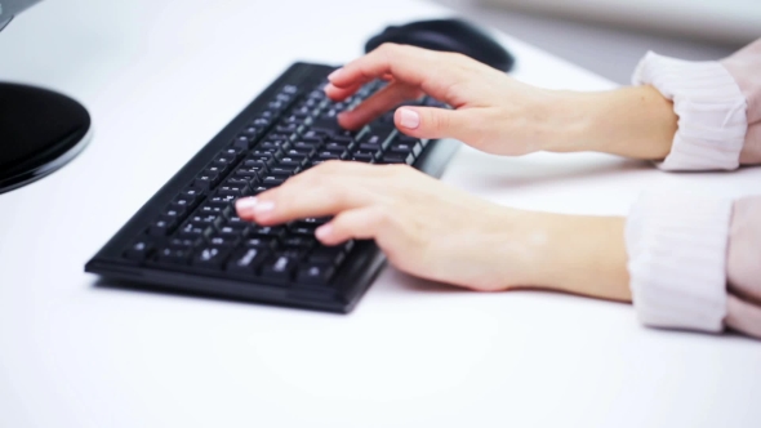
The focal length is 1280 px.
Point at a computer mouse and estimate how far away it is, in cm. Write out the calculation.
Pixel: (448, 40)
Endpoints: (372, 38), (512, 56)
Size in pixels = √((512 - 372)² + (56 - 38)²) = 141 px
True size ≈ 10.9 cm
Distance from the camera = focal length × true size / size in pixels = 1280 × 10.9 / 141 = 99.0 cm
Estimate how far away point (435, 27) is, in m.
0.99
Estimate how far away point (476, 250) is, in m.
0.68
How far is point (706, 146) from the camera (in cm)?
79.5
